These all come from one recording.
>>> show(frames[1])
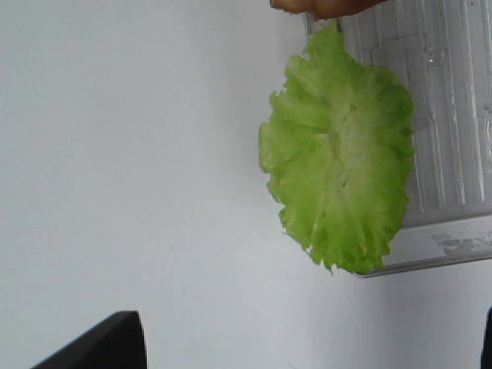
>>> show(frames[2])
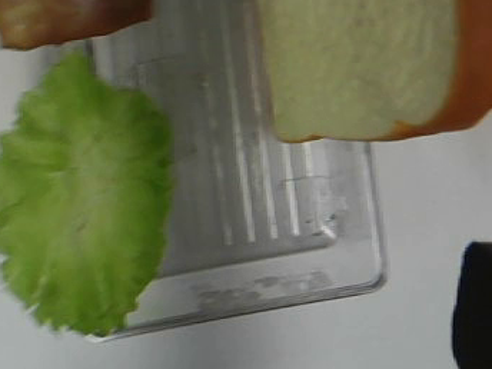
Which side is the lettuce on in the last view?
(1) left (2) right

1

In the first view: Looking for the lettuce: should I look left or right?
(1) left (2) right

2

